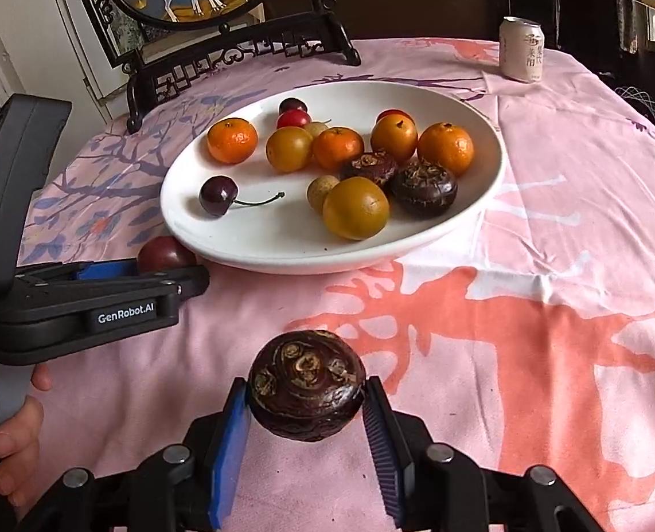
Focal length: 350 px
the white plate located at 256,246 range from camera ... 22 cm.
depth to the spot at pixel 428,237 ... 16 cm.
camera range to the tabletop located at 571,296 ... 16 cm.
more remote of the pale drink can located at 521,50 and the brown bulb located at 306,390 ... The pale drink can.
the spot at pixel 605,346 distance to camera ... 14 cm.
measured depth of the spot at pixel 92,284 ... 11 cm.
